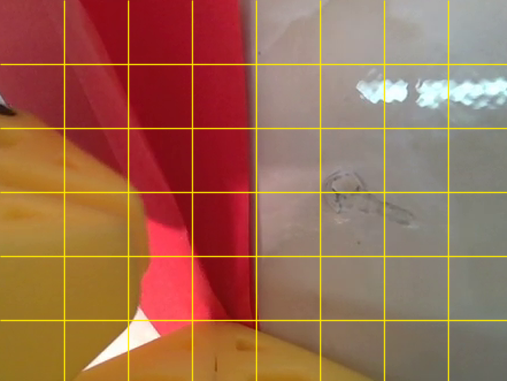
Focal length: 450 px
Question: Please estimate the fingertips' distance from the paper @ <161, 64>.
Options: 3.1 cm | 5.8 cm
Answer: 5.8 cm

